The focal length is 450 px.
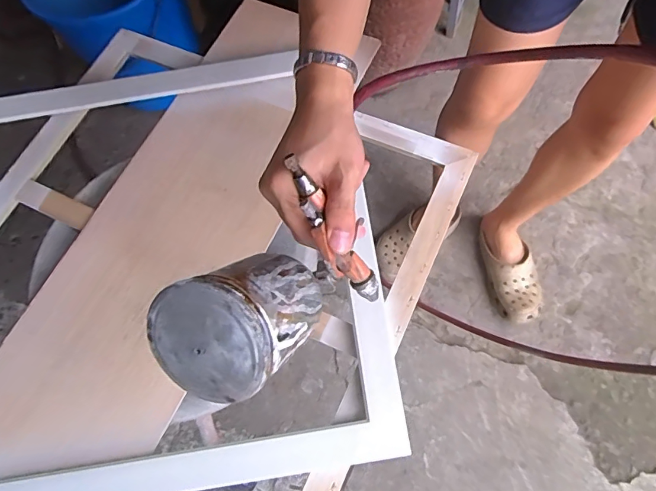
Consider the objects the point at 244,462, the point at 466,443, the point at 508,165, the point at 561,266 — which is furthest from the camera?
the point at 508,165

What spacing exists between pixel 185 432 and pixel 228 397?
0.338 m

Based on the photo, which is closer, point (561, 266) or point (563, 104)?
point (561, 266)

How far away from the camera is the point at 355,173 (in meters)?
0.324

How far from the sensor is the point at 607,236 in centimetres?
104.1

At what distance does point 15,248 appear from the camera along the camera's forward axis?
1.155 metres

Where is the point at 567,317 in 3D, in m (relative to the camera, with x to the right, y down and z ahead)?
(0.539, 0.160, 0.970)

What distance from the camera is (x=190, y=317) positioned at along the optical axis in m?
0.258

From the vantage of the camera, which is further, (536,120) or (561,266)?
(536,120)

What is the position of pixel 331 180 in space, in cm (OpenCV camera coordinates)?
(0.4, -4.8, 32.7)

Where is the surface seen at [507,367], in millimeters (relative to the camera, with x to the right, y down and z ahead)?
(395, 265, 955)

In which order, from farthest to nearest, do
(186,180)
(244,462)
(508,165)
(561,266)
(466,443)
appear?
(508,165) → (561,266) → (466,443) → (186,180) → (244,462)

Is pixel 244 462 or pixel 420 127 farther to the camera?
pixel 420 127

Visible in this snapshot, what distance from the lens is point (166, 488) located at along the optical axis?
0.507 m

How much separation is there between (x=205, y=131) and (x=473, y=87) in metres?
0.389

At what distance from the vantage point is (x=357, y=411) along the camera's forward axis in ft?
1.705

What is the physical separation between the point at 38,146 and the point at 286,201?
55.1 centimetres

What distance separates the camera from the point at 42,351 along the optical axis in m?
0.572

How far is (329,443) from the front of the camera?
0.503m

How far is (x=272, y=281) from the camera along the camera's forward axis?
0.285 meters

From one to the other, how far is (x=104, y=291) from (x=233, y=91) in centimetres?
33.6

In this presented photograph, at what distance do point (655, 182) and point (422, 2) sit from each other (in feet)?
2.399

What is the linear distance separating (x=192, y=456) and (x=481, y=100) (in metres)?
0.575
